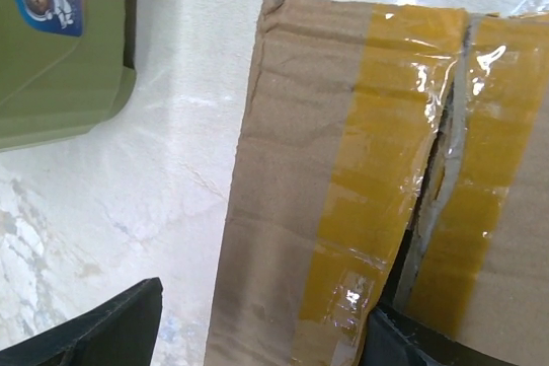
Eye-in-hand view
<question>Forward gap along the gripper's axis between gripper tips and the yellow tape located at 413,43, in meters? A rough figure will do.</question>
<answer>The approach depth from the fingertips to the yellow tape located at 413,43 is about 0.02 m.</answer>
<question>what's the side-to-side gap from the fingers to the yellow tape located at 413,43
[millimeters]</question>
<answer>The lateral shift required before the jaws line up with the yellow tape located at 413,43 is 44 mm right.</answer>
